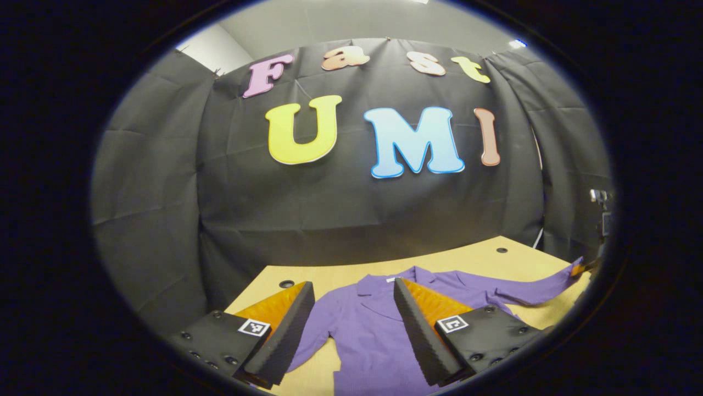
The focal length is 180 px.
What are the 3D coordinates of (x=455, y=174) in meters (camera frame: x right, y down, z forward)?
(0.432, -0.129, 0.623)

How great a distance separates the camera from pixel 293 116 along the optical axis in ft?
2.23

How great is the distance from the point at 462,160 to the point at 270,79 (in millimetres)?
1119

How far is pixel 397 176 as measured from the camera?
2.115 ft

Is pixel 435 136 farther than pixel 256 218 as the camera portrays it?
No

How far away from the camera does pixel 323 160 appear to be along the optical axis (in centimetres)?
66.8

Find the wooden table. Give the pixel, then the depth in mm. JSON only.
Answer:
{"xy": [472, 258], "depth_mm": 556}

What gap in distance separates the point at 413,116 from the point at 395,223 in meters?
0.52

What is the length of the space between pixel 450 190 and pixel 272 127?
2.737ft

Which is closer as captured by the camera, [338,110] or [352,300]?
[352,300]

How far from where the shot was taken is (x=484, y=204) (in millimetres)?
635

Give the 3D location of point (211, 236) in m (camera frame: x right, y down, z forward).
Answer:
(-0.770, 0.217, 0.729)

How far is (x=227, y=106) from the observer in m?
0.70

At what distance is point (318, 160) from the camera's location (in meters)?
0.67

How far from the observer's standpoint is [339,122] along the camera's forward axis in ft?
2.17

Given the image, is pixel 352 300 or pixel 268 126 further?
pixel 268 126

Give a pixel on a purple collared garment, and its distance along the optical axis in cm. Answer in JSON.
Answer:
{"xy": [373, 329], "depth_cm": 30.3}

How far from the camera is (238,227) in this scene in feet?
2.33

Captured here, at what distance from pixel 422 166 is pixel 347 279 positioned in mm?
555
